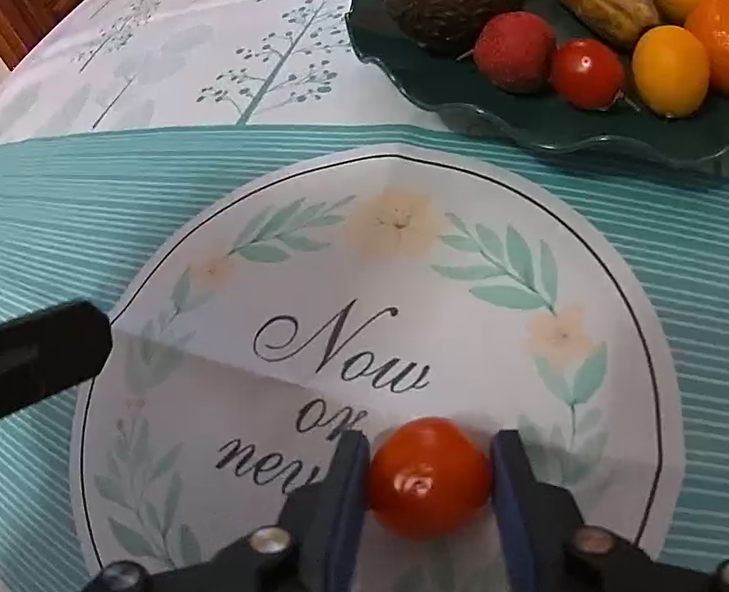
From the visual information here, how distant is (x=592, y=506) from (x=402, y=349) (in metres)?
0.070

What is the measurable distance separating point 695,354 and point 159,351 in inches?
6.94

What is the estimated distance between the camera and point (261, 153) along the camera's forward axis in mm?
211

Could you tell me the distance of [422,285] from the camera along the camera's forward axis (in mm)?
156

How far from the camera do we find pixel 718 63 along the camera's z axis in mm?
146

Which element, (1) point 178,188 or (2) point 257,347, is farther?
(1) point 178,188

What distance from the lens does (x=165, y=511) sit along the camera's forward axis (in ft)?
0.458

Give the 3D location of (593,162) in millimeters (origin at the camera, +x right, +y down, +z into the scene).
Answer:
(82, -49, 164)

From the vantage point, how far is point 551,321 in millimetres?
139

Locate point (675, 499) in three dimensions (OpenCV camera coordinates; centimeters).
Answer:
(7.9, 5.3, 10.4)

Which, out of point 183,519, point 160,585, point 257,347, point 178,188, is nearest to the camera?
point 160,585

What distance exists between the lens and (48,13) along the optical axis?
1.022 meters

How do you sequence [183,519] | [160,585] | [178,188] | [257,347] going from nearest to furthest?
1. [160,585]
2. [183,519]
3. [257,347]
4. [178,188]

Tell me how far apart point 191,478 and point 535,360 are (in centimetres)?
11.0

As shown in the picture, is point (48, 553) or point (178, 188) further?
point (178, 188)

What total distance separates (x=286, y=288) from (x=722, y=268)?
0.145m

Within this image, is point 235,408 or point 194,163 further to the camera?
point 194,163

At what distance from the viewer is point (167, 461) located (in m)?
0.148

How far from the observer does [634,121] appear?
0.517 ft

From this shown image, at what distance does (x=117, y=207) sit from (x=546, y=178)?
0.193m

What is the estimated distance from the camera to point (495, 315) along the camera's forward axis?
144mm

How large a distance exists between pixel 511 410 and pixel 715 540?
6.9 cm

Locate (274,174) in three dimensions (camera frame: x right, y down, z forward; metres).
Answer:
(-0.038, -0.050, 0.201)
